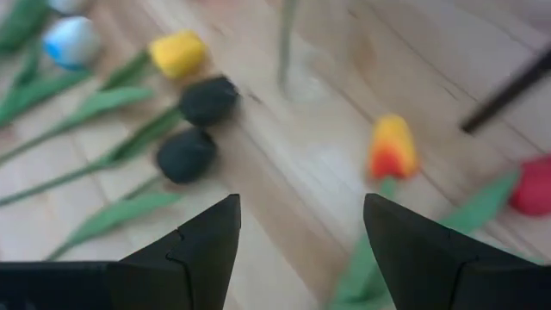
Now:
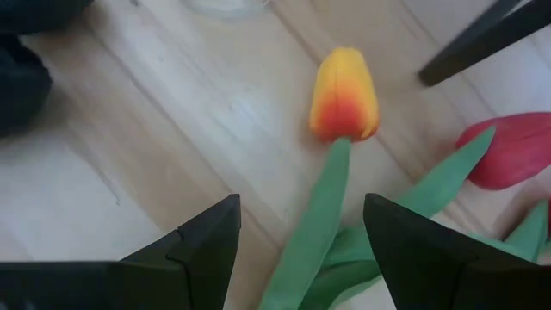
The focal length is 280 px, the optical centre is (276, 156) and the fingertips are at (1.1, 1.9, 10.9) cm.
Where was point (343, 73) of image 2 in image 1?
[388, 135]
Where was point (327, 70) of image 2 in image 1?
[378, 133]
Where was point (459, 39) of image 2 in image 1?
[493, 93]
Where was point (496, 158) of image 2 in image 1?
[527, 190]
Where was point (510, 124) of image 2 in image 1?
[540, 164]
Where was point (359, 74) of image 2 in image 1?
[399, 134]
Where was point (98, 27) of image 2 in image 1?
[238, 117]
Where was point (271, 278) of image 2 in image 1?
[339, 276]
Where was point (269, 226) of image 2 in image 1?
[342, 241]
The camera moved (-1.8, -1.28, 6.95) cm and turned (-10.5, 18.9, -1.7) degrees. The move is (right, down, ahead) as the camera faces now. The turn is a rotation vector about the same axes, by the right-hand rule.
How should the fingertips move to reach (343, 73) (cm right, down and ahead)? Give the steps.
Same point in image 1: (388, 135)
Lens distortion: small
With the camera's turn undone = (388, 135) rotated by (10.5, -18.9, 1.7) degrees = (293, 87)
Disparity in x = 293 - 343 = -50 px
Pixels from centre = 293 - 276 = 17 px
Depth = (focal length * move right - pixels from centre * move ahead) / disparity = (280 * (-1.8) - 17 * 6.95) / (-50) = (-504 - 118.15) / (-50) = -622.15 / (-50) = 12.4 cm
Right of the camera = (x - centre x) * depth / focal length = (343 - 276) * 12.4 / 280 = 3.0 cm
Down from the camera = (y - centre y) * depth / focal length = (73 - 156) * 12.4 / 280 = -3.7 cm
Offset = (right, down, depth) - fingertips = (3.0, -3.7, 12.4) - (1.1, 1.9, 10.9) = (1.9, -5.6, 1.5) cm
Would the fingertips close on that exact spot? no
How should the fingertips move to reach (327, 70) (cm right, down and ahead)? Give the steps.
Same point in image 1: (378, 133)
Lens distortion: small
With the camera's turn undone = (378, 133) rotated by (10.5, -18.9, 1.7) degrees = (284, 84)
Disparity in x = 284 - 327 = -43 px
Pixels from centre = 284 - 276 = 8 px
Depth = (focal length * move right - pixels from centre * move ahead) / disparity = (280 * (-1.8) - 8 * 6.95) / (-43) = (-504 - 55.6) / (-43) = -559.6 / (-43) = 13.0 cm
Right of the camera = (x - centre x) * depth / focal length = (327 - 276) * 13.0 / 280 = 2.4 cm
Down from the camera = (y - centre y) * depth / focal length = (70 - 156) * 13.0 / 280 = -4.0 cm
Offset = (right, down, depth) - fingertips = (2.4, -4.0, 13.0) - (1.1, 1.9, 10.9) = (1.3, -5.9, 2.1) cm
Would the fingertips close on that exact spot? no
